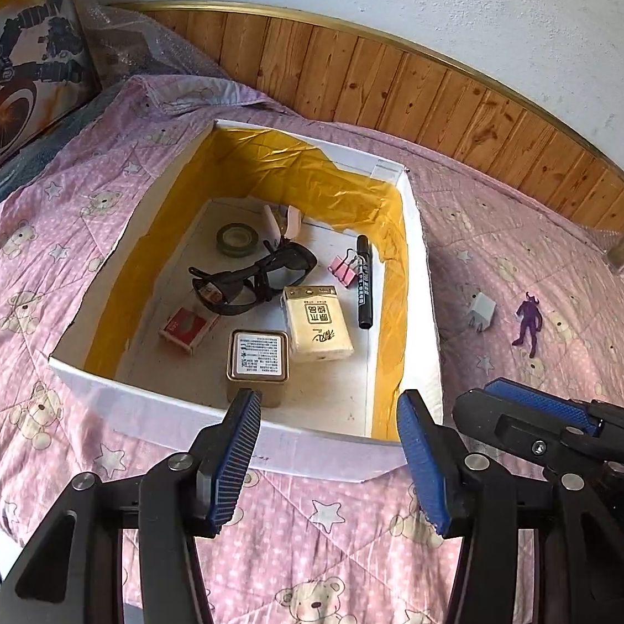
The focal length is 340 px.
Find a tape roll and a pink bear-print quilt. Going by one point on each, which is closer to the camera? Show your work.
Tape roll: pixel (237, 239), depth ≈ 37.5 cm
Pink bear-print quilt: pixel (320, 563), depth ≈ 21.0 cm
Compare the depths: 21.0 < 37.5
Closer: pink bear-print quilt
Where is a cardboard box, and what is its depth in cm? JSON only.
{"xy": [126, 363], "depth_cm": 25.1}
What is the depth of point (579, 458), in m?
0.077
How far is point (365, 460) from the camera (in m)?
0.192
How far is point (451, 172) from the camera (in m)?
0.665
